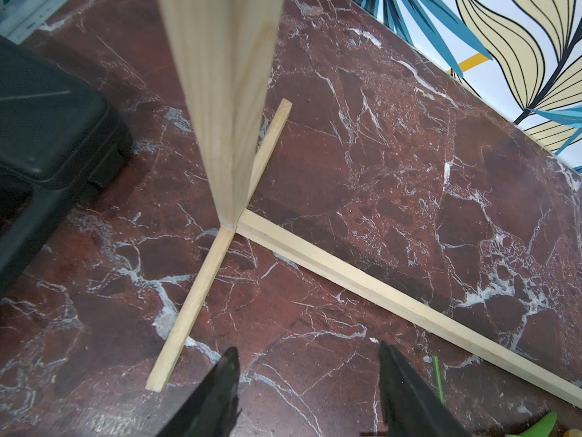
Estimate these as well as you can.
Aiming the tool tip at the black case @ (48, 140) without moving forward requires 17 cm to the left and 6 cm up.
Projected onto the approach axis, the distance from the fingertips to the black case comes to 10 cm.
